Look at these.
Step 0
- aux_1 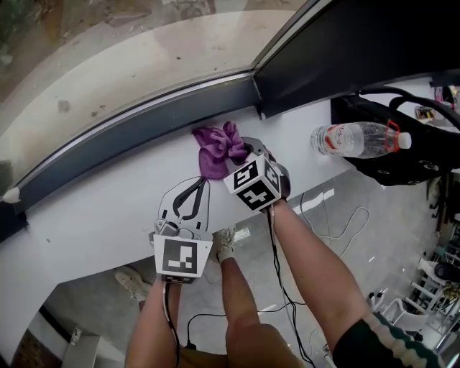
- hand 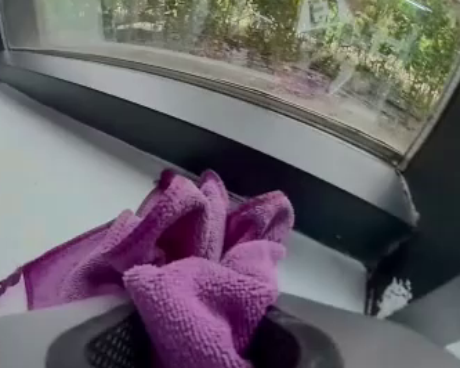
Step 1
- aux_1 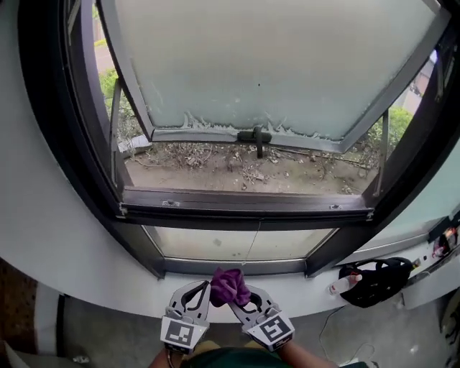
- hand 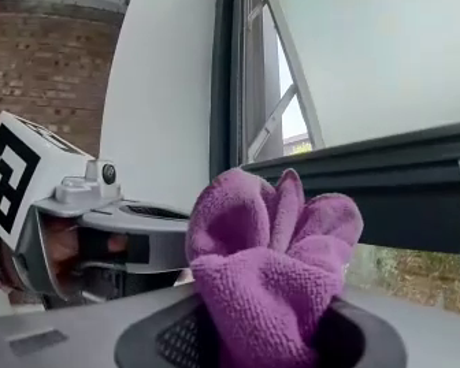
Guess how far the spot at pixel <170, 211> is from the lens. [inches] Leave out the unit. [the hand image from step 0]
3.5

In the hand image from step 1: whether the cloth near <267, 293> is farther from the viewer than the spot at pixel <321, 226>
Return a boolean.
False

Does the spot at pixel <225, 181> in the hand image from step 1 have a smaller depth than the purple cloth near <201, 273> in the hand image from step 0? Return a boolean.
False

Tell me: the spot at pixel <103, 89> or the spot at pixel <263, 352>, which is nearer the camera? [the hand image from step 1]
spot at pixel <263, 352>

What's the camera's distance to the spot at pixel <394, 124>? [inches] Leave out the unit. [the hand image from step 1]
12.2

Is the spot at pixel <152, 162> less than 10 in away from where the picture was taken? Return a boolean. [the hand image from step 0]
True

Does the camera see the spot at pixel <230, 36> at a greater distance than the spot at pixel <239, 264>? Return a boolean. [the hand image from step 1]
True

